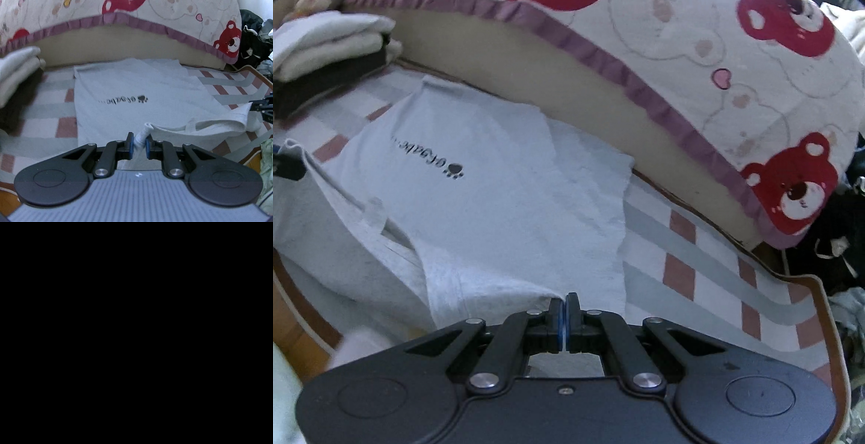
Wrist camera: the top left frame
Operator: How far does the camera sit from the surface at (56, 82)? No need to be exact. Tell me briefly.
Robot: Close to 436 mm.
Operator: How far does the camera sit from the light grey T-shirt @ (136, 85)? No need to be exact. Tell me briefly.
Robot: Close to 458 mm.
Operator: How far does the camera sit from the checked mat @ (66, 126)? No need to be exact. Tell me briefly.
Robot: Close to 302 mm.
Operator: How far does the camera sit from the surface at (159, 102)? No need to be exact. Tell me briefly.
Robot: Close to 403 mm.
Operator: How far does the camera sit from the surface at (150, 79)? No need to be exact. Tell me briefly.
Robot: Close to 501 mm.
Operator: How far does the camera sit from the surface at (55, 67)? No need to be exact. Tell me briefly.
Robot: Close to 525 mm.
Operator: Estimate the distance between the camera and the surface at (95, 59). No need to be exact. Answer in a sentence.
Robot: I'd say 558 mm.
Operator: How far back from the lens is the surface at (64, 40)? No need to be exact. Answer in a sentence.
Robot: I'd estimate 459 mm.
